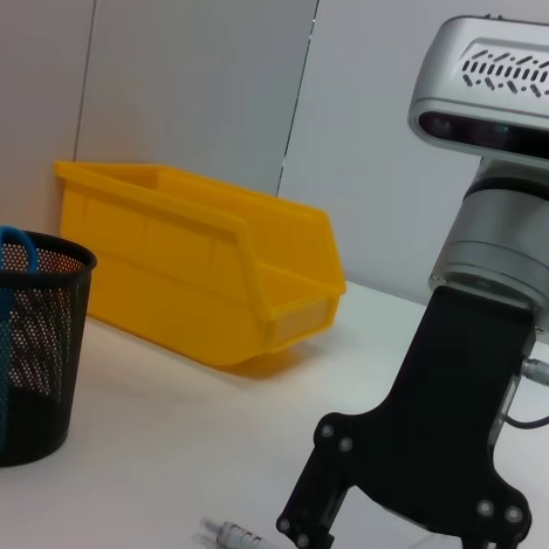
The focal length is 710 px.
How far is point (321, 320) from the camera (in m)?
0.589
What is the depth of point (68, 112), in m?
0.572
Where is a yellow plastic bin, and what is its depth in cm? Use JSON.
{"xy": [210, 263], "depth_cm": 51.7}
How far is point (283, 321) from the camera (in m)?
0.520
